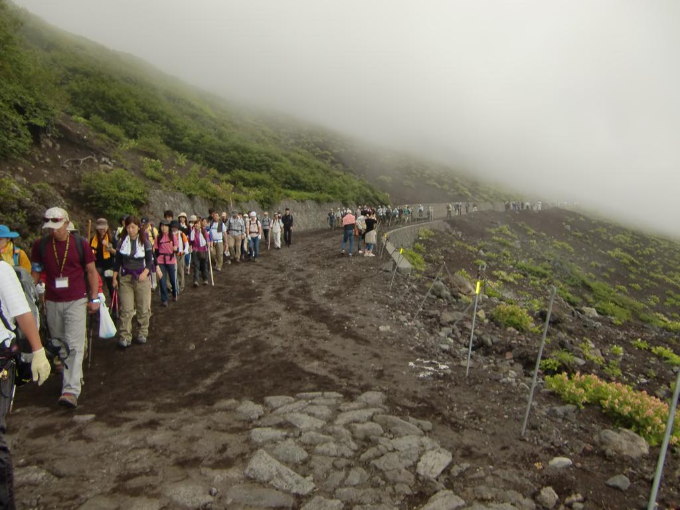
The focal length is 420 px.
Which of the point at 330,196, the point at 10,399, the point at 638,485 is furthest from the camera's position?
the point at 330,196

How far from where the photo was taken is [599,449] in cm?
545

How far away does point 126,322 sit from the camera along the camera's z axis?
823 cm

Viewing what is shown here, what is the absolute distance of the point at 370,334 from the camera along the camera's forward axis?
30.9ft

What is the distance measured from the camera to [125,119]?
2670 centimetres

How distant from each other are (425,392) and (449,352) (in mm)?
2410

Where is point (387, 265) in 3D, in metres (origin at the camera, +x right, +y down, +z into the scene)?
(1.76, 0.38, 15.70)

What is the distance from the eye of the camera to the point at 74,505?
3666mm

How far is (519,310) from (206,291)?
10116 millimetres

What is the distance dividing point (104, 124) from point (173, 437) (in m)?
24.0

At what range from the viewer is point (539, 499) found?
4.25 m

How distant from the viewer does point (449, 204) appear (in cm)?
5547

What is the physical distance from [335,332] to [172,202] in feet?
43.3

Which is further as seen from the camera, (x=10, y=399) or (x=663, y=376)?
(x=663, y=376)

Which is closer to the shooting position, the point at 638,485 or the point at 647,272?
the point at 638,485

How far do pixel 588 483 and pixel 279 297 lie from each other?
9122 mm

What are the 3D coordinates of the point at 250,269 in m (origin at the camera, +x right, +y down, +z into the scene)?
(-3.51, 0.56, 16.52)

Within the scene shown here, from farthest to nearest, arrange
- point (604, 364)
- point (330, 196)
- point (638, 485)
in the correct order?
1. point (330, 196)
2. point (604, 364)
3. point (638, 485)

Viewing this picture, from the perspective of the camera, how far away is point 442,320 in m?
10.9

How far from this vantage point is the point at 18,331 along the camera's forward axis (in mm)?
3826

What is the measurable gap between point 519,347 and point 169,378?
25.8 ft

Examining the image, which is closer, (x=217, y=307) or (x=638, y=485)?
(x=638, y=485)

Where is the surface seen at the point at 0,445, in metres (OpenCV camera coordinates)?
(-2.44, 1.37, 3.04)
